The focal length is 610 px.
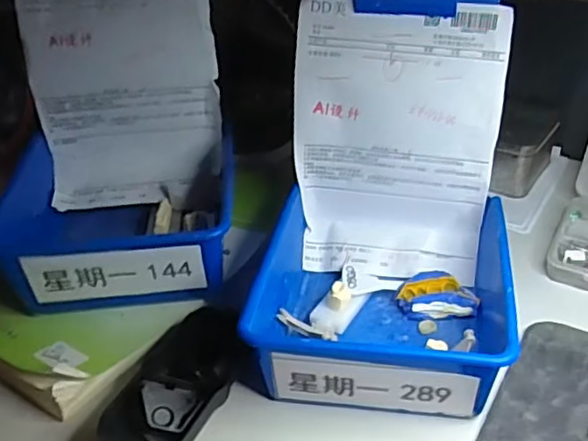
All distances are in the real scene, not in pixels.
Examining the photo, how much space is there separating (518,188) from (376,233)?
17.0 centimetres

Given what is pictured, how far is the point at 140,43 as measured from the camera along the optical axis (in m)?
0.51

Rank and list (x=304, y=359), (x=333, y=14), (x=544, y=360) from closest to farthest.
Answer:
(x=304, y=359), (x=544, y=360), (x=333, y=14)

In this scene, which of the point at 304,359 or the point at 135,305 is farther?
the point at 135,305

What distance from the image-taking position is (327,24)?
432 millimetres

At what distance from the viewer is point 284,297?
1.366 ft

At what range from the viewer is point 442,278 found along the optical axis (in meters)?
0.43

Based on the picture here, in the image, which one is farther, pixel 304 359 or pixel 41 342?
pixel 41 342

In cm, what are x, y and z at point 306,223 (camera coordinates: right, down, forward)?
(1.1, 0.2, 47.5)

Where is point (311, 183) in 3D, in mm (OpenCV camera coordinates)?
(15, -28, 472)

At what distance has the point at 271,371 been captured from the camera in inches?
13.99

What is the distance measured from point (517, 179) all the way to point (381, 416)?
28.9cm

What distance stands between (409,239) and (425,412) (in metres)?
0.16

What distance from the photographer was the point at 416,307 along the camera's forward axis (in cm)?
41.8

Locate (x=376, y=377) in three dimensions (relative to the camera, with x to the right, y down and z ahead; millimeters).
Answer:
(48, 91, 347)

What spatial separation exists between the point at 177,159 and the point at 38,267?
0.17m

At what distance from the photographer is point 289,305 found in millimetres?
430

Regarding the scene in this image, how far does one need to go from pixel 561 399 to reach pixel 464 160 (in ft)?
0.59

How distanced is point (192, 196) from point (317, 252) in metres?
0.12

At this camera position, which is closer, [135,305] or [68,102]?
[135,305]

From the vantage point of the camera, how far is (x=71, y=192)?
530 millimetres

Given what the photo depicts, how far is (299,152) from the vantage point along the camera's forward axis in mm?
460

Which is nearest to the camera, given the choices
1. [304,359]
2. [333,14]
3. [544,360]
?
[304,359]
